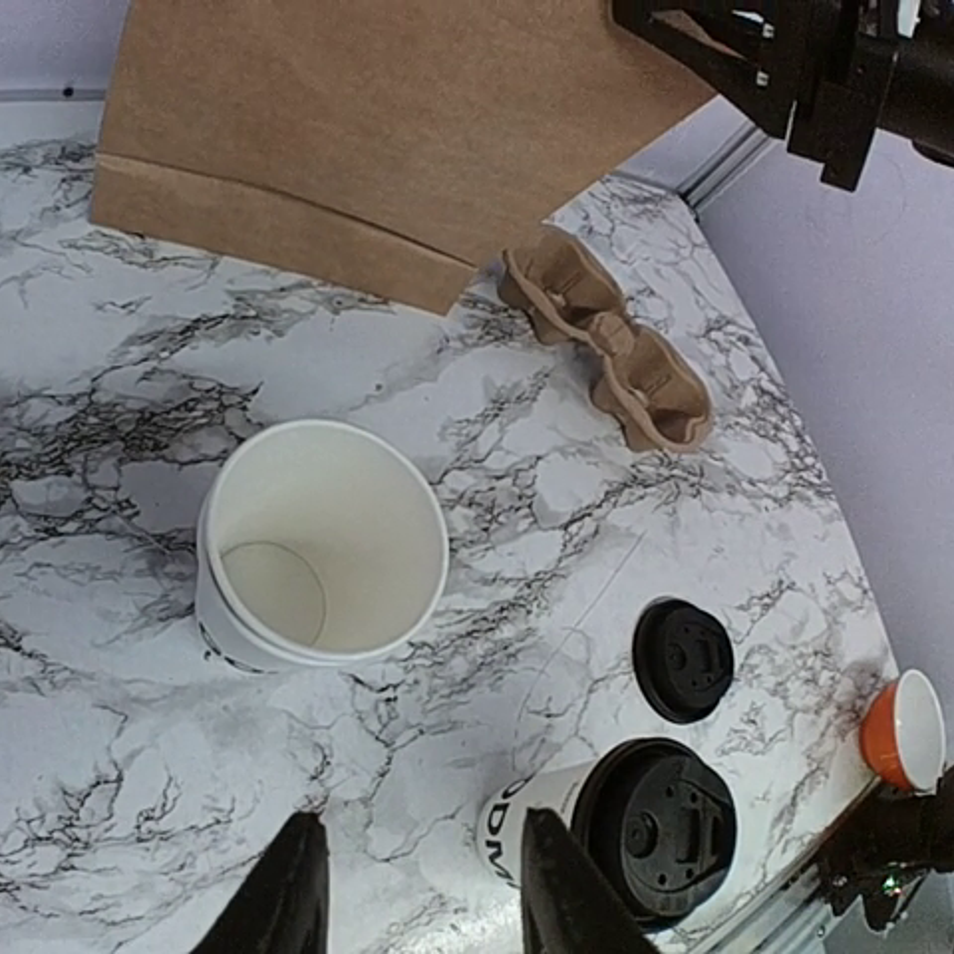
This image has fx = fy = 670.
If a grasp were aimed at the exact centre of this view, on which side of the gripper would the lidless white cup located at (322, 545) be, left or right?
left

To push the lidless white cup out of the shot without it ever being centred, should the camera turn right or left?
right

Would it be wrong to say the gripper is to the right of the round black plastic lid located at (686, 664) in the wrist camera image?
yes

